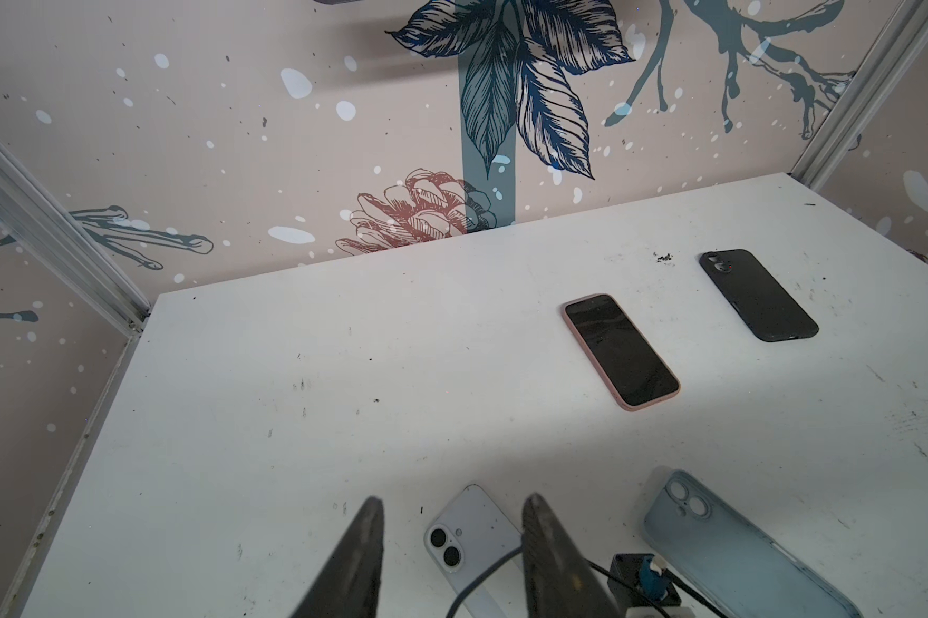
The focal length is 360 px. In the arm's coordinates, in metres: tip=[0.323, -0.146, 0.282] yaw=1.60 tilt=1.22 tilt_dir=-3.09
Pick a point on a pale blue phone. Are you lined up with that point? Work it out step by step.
Pale blue phone: pixel (756, 582)
Spot straight below the gripper: (464, 617)
Error right in the image ≈ 0.241 m
Error up in the image ≈ 0.017 m
Image right, in the arm's axes = (cos(yaw), sin(yaw)) = (cos(1.60), sin(1.60)) = (-0.029, 1.000)
Image up, in the arm's axes = (-sin(yaw), cos(yaw)) = (-1.000, -0.029)
Move = error right × image right + error up × image up = 0.241 × (-0.029, 1.000) + 0.017 × (-1.000, -0.029) = (-0.024, 0.241) m
Goal = tip + move = (0.323, -0.146) + (-0.024, 0.241) = (0.299, 0.095) m
Length of the move = √((-0.024)² + 0.241²) = 0.242 m
Lined up (within 0.02 m)? 0.242 ≥ 0.02, so no
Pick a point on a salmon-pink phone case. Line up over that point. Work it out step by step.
Salmon-pink phone case: pixel (574, 330)
Spot straight below the gripper: (464, 617)
Error right in the image ≈ 0.151 m
Error up in the image ≈ 0.266 m
Image right, in the arm's axes = (cos(yaw), sin(yaw)) = (cos(1.60), sin(1.60)) = (-0.029, 1.000)
Image up, in the arm's axes = (-sin(yaw), cos(yaw)) = (-1.000, -0.029)
Move = error right × image right + error up × image up = 0.151 × (-0.029, 1.000) + 0.266 × (-1.000, -0.029) = (-0.270, 0.143) m
Goal = tip + move = (0.323, -0.146) + (-0.270, 0.143) = (0.053, -0.003) m
Length of the move = √((-0.270)² + 0.143²) = 0.306 m
Lined up to begin with (within 0.02 m)? 0.306 ≥ 0.02, so no
